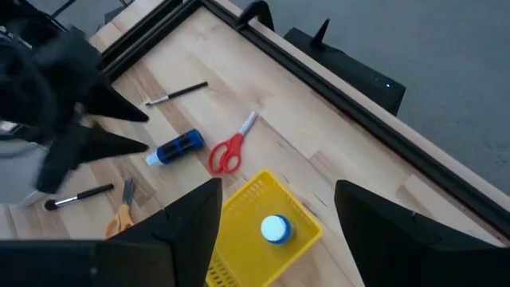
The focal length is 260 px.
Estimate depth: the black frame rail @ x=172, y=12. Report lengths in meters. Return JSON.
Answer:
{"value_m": 0.590}
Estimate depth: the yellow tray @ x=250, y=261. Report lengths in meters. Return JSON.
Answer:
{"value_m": 0.367}
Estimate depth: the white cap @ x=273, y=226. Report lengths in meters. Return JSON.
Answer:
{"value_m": 0.284}
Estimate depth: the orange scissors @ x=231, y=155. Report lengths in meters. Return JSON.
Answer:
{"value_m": 0.436}
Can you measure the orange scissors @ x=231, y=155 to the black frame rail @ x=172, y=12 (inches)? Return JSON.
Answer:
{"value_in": 15.2}
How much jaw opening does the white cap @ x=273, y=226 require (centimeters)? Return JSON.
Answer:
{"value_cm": 2.8}
